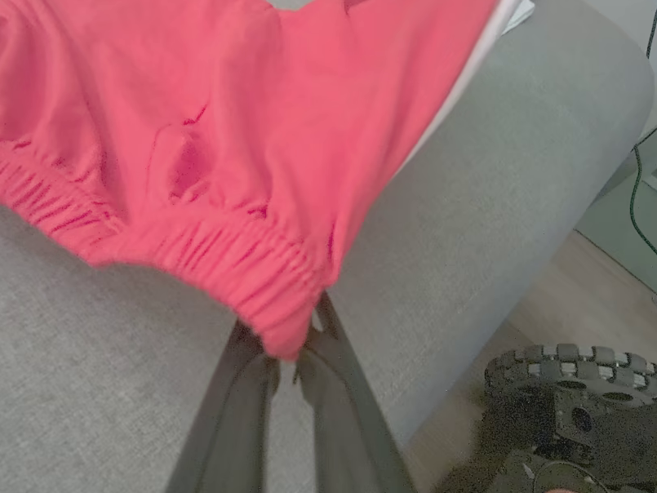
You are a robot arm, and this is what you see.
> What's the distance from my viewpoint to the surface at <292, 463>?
16.9 centimeters
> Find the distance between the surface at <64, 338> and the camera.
15.1 centimeters
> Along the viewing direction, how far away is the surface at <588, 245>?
80.8 centimeters
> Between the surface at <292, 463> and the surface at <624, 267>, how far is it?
85.5 centimeters
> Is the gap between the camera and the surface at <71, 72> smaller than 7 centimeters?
Nope
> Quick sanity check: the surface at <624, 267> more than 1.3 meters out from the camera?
Nope
